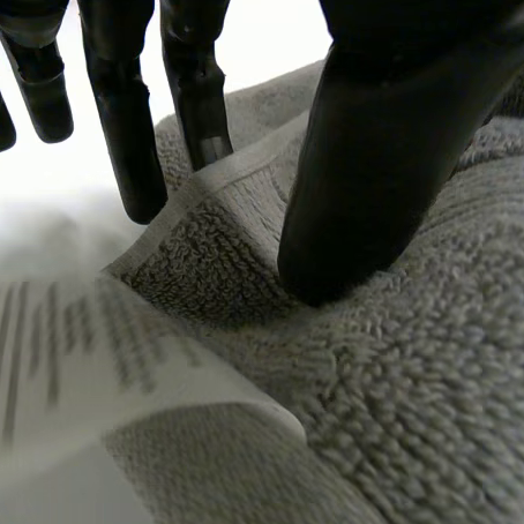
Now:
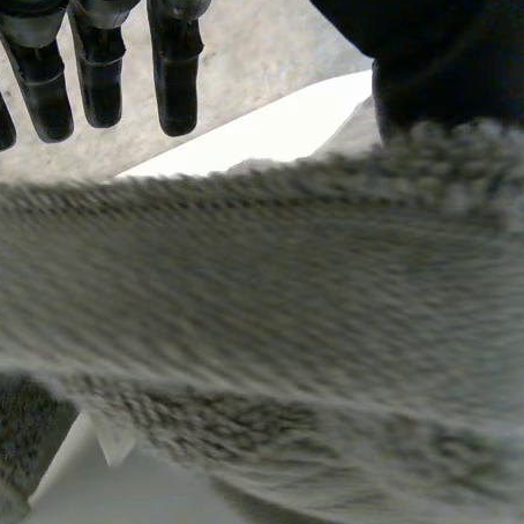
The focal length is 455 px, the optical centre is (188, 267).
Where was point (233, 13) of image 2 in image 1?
out of view
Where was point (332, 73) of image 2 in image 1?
out of view
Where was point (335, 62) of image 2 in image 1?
out of view
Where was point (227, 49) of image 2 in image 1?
out of view
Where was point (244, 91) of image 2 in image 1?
out of view
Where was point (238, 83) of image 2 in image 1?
out of view
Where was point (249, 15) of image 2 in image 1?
out of view
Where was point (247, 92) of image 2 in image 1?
out of view
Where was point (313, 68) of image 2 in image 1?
out of view
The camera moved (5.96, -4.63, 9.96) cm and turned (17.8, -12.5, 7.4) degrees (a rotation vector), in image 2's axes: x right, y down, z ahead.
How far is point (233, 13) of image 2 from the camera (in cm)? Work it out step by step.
Same point in image 1: out of view, so can't triangulate
Estimated depth: about 73.5 cm
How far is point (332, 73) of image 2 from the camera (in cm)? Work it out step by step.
Same point in image 1: out of view, so can't triangulate
Estimated depth: about 88.1 cm
